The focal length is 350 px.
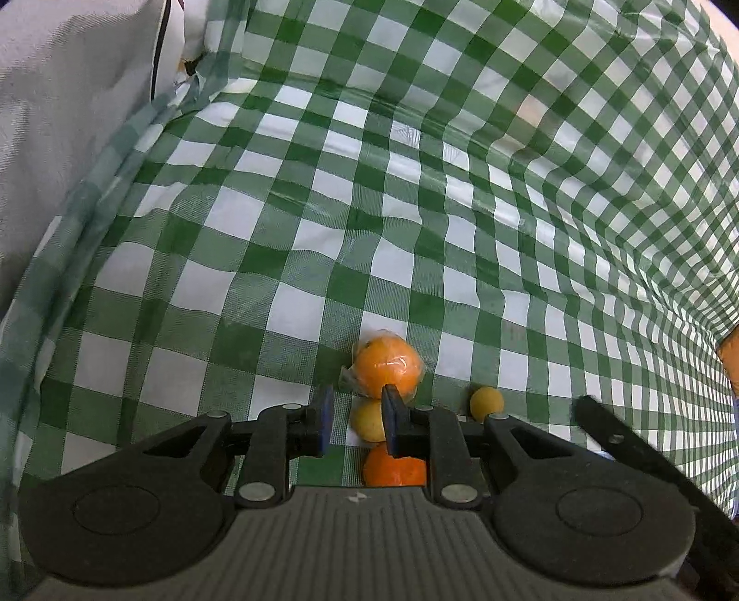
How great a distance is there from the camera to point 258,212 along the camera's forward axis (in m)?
0.224

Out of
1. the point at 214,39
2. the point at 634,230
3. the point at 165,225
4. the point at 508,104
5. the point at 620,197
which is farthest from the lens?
the point at 634,230

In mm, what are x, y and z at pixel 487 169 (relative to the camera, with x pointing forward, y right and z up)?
(361, 149, 162)

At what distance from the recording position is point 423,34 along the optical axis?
0.257 metres

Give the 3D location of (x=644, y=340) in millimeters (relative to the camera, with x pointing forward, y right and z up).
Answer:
(384, 426, -49)

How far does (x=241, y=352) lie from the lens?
0.187 metres

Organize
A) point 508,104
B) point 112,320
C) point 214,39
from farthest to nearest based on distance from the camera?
point 508,104
point 214,39
point 112,320

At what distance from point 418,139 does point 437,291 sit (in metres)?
0.185

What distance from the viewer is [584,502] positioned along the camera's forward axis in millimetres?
48

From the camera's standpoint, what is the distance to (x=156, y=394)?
0.514ft

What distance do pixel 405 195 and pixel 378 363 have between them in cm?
16.7

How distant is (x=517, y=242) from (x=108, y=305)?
0.361 metres

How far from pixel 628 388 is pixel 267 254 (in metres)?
0.432

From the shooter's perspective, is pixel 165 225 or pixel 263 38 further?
pixel 263 38

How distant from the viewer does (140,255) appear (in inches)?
6.96

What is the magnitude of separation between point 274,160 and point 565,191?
1.261ft

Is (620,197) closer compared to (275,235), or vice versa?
(275,235)

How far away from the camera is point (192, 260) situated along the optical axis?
19.3 centimetres

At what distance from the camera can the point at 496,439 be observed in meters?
0.083

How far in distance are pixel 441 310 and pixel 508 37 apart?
0.956 ft

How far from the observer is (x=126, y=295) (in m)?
0.166

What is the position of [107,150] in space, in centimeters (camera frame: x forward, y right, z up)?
(16.7, -17.0, 10.6)

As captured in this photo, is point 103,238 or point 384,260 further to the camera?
point 384,260
